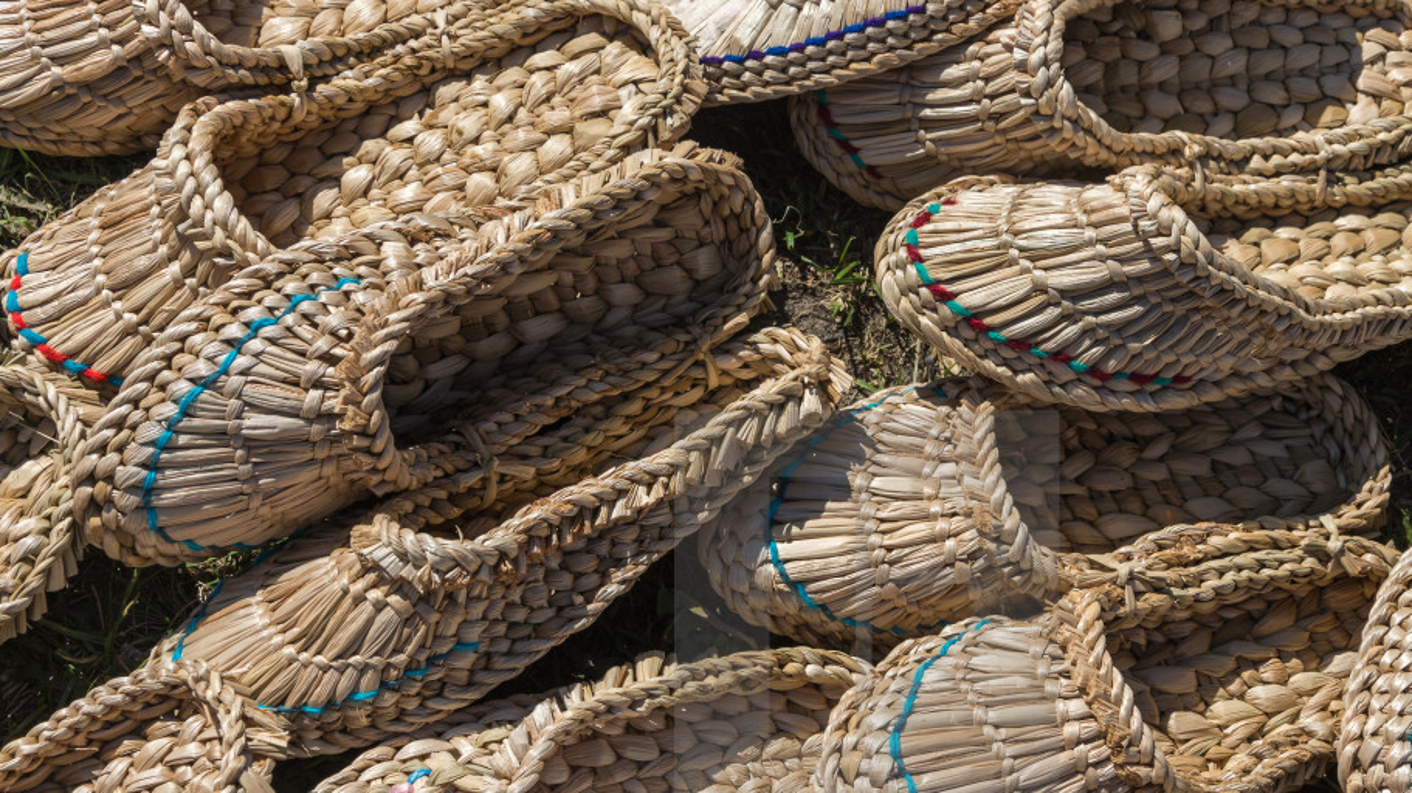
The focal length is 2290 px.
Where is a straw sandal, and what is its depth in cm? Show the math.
Pixel: (422, 360)
Edge pixels: (84, 490), (766, 219)
Size in the image = √((766 − 84)² + (490 − 219)²) = 734 px
Real size ≈ 26.5 cm
Depth = focal length × real size / size in the image = 2290 × 26.5 / 734 = 82.7 cm
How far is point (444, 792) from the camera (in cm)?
84.3
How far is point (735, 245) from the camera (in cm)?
88.1
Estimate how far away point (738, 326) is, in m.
0.870
